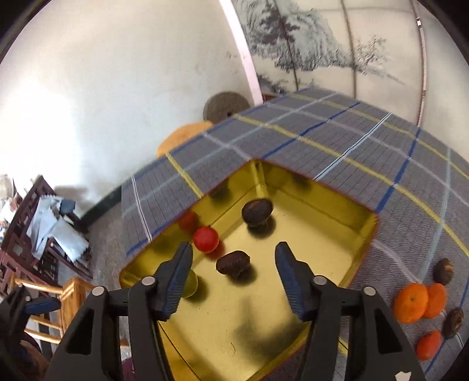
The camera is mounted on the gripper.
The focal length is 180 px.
Q1. Find the distance between the red fruit near <205, 238> and the camera. Reply in plain English.
A1. The distance between the camera and the red fruit near <205, 238> comes out to 19.9 cm.

Q2. To pick up the red fruit near <205, 238>, how wide is it across? Reply in plain English.
A2. The span of the red fruit near <205, 238> from edge to edge is 3.1 cm.

